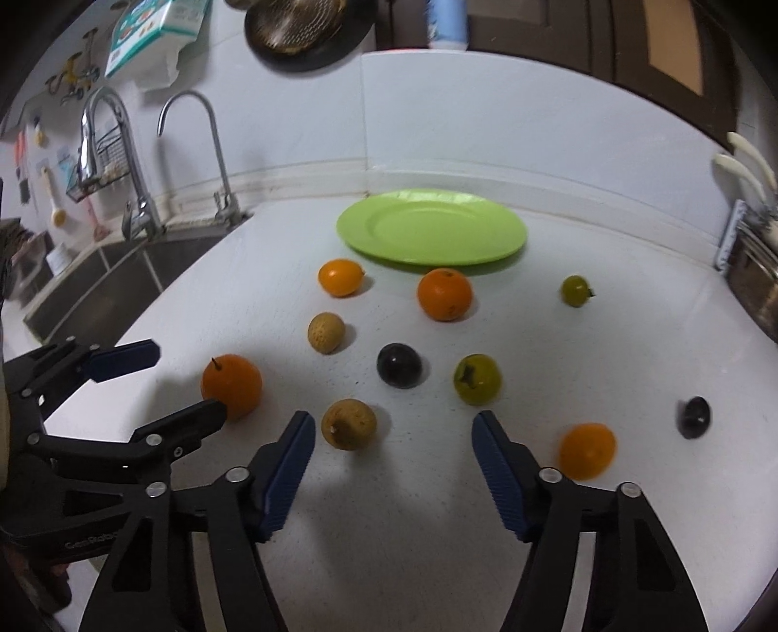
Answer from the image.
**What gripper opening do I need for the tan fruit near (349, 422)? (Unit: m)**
0.026 m

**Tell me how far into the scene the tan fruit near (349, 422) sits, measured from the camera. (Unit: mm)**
142 mm

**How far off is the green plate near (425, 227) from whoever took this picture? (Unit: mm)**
339 mm

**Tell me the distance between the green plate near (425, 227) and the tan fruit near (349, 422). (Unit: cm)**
26.7 cm

